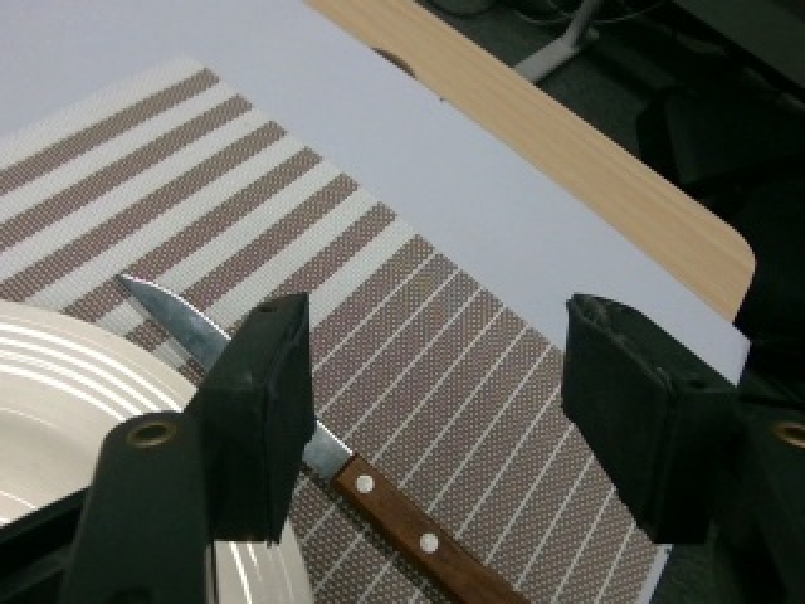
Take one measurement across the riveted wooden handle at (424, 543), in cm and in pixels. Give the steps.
Physical span ≈ 1.3 cm
Edge pixels: (410, 560), (438, 528)
Span in pixels = √((438 − 410)² + (560 − 528)²) = 43 px
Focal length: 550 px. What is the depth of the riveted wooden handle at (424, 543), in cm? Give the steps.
Depth = focal length × physical span / span in pixels = 550 × 1.3 / 43 = 16.6 cm
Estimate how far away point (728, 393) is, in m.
0.067
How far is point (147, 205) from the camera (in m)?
0.223
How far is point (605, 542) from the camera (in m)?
0.199
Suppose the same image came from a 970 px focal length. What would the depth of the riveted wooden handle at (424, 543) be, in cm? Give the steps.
Depth = focal length × physical span / span in pixels = 970 × 1.3 / 43 = 29.3 cm
